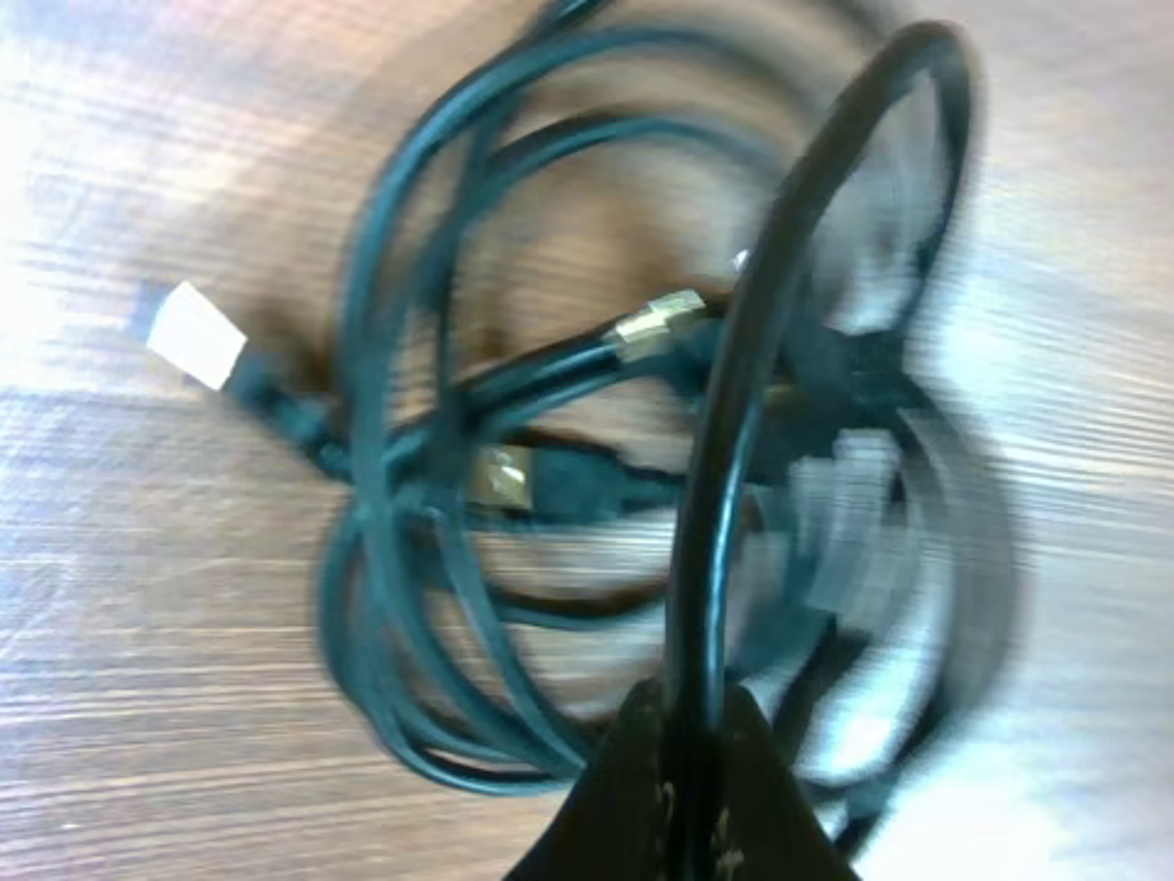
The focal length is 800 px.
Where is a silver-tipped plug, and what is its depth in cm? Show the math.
Pixel: (191, 334)
Endpoints: (172, 364), (211, 305)
Size in the image = √((211 − 172)² + (364 − 305)²) = 71 px
True size ≈ 1.2 cm
Depth = focal length × true size / size in the image = 800 × 1.2 / 71 = 13.5 cm
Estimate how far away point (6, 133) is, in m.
0.116
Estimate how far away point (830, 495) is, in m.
0.195
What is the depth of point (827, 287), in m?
0.181
